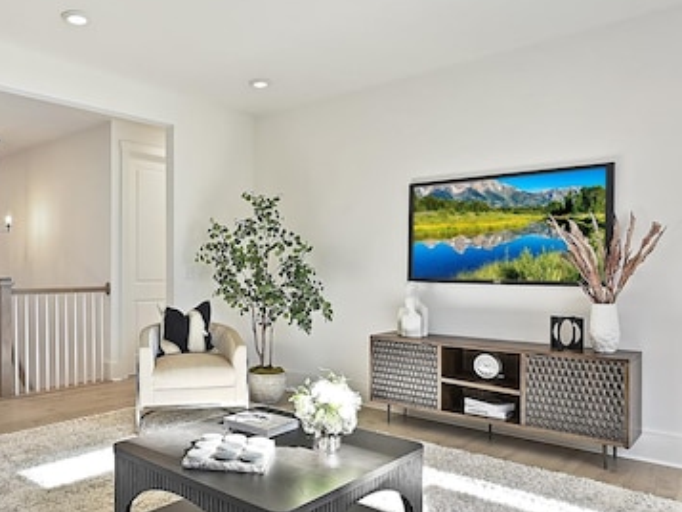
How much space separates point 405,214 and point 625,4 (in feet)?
5.97

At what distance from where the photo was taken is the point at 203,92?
4748 millimetres

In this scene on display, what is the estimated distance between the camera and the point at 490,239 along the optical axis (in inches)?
164

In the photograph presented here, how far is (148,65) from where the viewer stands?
13.2ft

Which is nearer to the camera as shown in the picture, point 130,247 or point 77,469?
point 77,469

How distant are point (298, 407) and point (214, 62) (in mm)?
2758

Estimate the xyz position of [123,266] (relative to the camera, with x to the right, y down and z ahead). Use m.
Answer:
(-2.22, 0.11, 5.52)

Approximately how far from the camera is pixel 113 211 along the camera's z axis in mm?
5449

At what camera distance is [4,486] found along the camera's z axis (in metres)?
2.55

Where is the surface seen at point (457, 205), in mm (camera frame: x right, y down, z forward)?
(787, -352, 4306)

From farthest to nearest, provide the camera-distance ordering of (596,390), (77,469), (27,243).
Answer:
(27,243) → (596,390) → (77,469)

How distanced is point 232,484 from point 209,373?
74.4 inches

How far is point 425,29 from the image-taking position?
12.2 ft

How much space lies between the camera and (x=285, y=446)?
2.34 m

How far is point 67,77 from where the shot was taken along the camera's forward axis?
3864 millimetres

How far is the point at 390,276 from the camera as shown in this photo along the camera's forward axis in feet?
15.2

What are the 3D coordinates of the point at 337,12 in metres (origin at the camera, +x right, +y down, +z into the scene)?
(-0.05, -1.40, 3.40)

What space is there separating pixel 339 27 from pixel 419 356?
7.18 feet

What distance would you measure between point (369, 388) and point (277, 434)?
2116 millimetres

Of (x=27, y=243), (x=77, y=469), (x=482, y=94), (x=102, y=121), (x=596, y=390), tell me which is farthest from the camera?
(x=27, y=243)

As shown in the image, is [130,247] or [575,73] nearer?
[575,73]

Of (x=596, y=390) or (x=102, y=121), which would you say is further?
(x=102, y=121)

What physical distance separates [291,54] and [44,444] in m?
3.03
